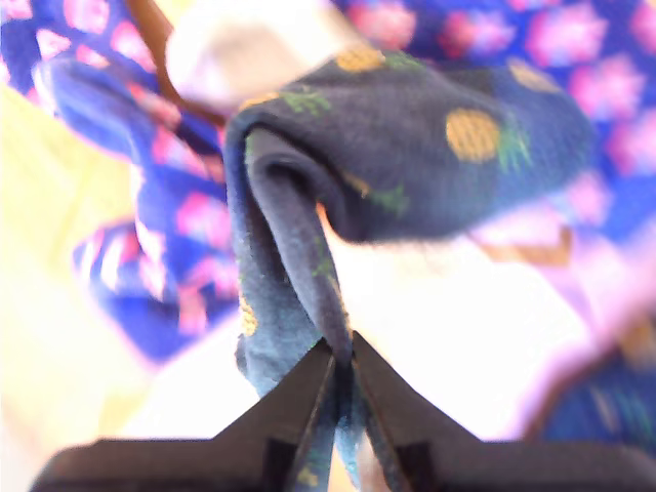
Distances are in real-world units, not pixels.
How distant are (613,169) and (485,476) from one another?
0.577ft

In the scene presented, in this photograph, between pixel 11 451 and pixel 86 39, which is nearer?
pixel 86 39

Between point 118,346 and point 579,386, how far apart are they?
22.6 centimetres

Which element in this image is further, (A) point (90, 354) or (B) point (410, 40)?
(A) point (90, 354)

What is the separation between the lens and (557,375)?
20.1 cm

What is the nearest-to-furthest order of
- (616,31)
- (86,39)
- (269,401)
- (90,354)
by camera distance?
(269,401) < (616,31) < (86,39) < (90,354)

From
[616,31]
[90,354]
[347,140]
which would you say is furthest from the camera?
[90,354]

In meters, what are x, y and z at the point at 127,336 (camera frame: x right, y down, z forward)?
(-0.107, 0.045, 0.240)

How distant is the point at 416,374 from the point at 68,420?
0.20 meters

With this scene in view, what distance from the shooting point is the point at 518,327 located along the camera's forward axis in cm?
20.4

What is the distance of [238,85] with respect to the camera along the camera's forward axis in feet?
0.65

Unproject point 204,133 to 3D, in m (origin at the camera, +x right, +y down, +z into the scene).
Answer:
(-0.059, -0.052, 0.210)

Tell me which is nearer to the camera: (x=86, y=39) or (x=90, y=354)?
(x=86, y=39)

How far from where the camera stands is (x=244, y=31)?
18.9cm

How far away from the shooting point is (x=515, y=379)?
20.5cm

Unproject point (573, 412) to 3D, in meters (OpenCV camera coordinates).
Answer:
(0.100, 0.069, 0.196)

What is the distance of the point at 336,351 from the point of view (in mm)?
114

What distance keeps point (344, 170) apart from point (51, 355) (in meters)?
0.21

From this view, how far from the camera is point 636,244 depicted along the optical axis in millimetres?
193

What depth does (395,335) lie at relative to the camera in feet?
0.71

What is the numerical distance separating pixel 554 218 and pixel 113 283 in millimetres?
210

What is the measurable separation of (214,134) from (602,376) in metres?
0.20

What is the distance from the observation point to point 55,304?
25.4 centimetres
